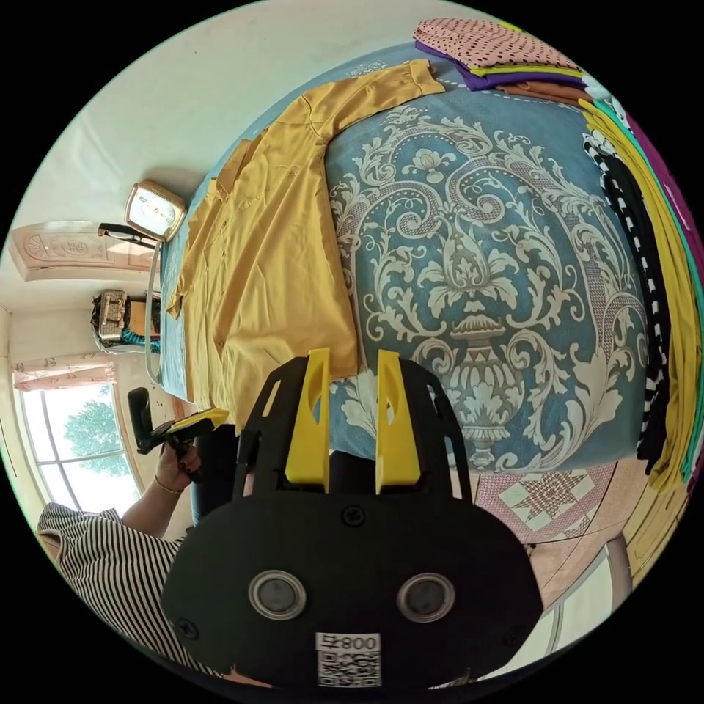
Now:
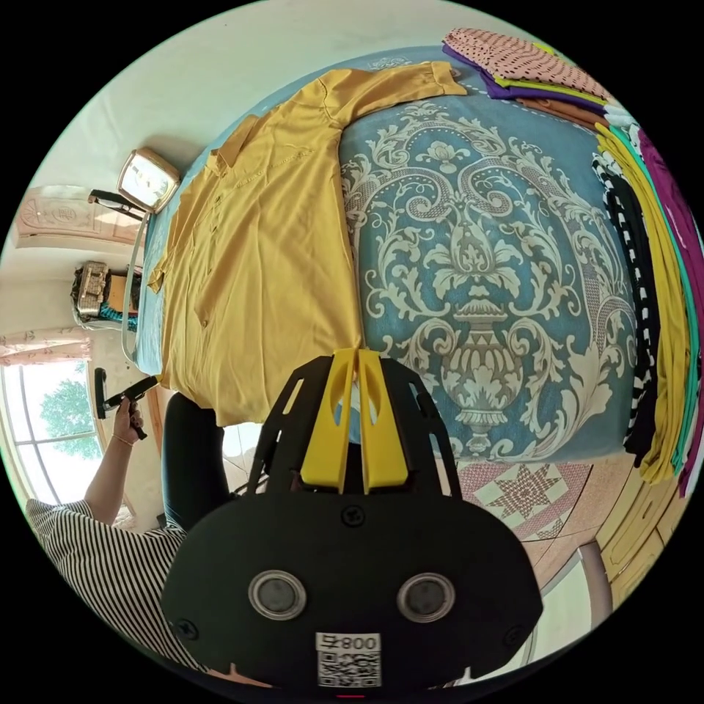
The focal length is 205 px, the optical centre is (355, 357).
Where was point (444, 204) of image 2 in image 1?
[433, 218]
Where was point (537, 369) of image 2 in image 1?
[539, 382]
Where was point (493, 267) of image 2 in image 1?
[487, 279]
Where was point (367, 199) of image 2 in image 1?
[359, 221]
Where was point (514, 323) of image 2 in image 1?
[513, 336]
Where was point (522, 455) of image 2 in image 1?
[528, 467]
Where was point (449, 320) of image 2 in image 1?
[446, 338]
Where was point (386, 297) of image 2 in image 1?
[384, 320]
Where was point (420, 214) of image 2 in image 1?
[411, 231]
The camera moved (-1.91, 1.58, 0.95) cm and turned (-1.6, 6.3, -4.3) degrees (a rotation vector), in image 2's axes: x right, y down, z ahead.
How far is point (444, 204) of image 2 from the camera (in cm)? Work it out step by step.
Match in image 1: (433, 218)
Lens distortion: too large to triangulate
Estimated depth ≈ 15.4 cm
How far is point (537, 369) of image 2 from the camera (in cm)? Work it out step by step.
Match in image 1: (539, 382)
Lens distortion: too large to triangulate
Estimated depth ≈ 12.5 cm
